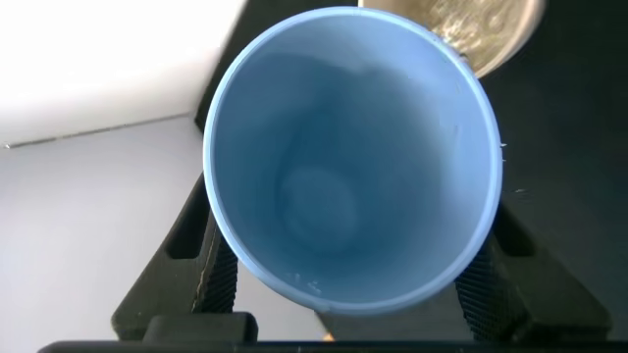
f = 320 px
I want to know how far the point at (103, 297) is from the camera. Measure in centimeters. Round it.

36 centimeters

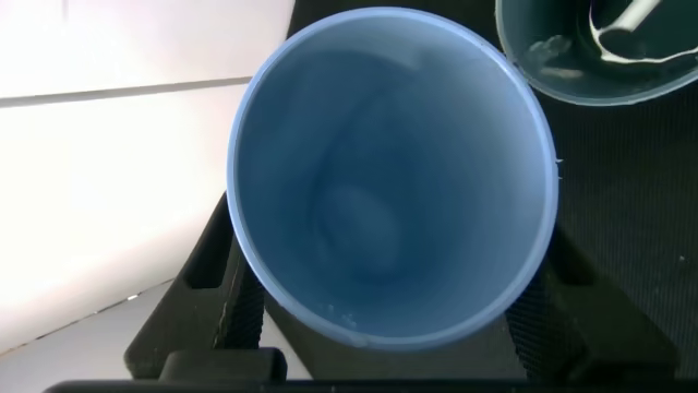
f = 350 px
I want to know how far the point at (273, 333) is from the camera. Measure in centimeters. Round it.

61 centimeters

